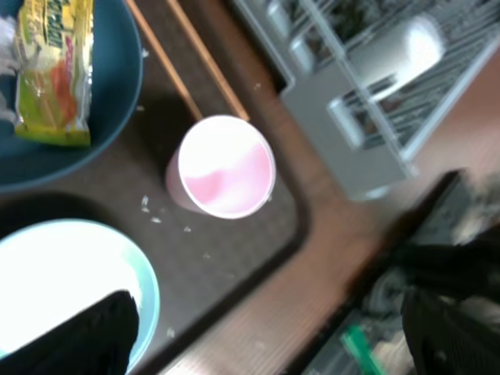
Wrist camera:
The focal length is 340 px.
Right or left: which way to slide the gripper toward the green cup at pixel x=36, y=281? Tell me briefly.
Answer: I'm going with left.
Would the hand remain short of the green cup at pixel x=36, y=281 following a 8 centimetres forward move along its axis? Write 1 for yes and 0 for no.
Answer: 1
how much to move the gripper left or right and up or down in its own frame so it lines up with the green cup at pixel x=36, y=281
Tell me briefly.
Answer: Move 16.9 centimetres left and 9.8 centimetres down.
